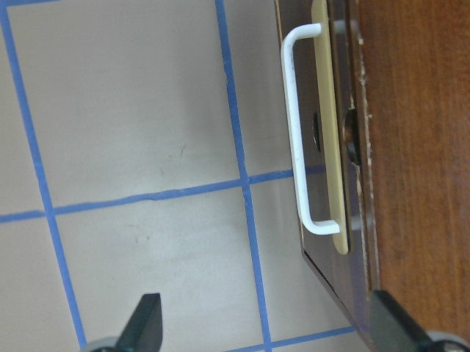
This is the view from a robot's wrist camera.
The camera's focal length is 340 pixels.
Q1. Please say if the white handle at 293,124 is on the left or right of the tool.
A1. right

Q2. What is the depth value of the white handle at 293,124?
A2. 27.1 cm

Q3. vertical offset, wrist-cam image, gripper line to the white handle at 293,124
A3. up: 8.7 cm

